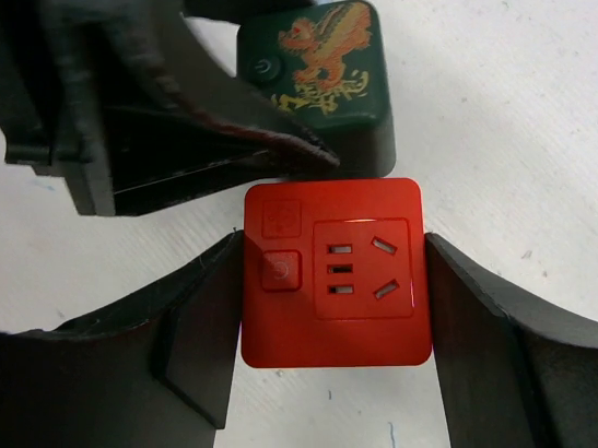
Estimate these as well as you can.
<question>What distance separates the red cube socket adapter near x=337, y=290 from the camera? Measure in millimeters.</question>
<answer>135</answer>
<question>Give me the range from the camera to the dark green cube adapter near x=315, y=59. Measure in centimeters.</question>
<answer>15.7</answer>
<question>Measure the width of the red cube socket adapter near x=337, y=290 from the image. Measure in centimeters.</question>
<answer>5.6</answer>
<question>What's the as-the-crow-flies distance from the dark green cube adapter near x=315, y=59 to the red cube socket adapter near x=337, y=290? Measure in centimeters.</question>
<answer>8.3</answer>
